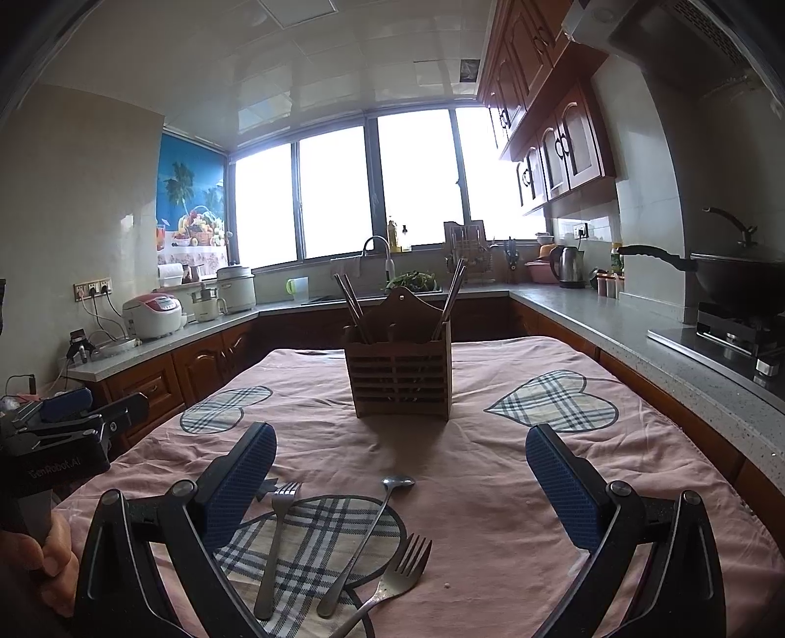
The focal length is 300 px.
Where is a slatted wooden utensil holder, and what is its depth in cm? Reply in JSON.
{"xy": [402, 373], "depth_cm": 41.7}
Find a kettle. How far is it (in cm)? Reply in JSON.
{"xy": [565, 257], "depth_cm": 139.9}
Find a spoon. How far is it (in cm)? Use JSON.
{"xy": [407, 481], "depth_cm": 28.6}
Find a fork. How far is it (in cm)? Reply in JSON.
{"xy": [284, 494], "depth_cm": 26.5}
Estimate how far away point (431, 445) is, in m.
0.355
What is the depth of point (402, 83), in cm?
157.3
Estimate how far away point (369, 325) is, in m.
0.472
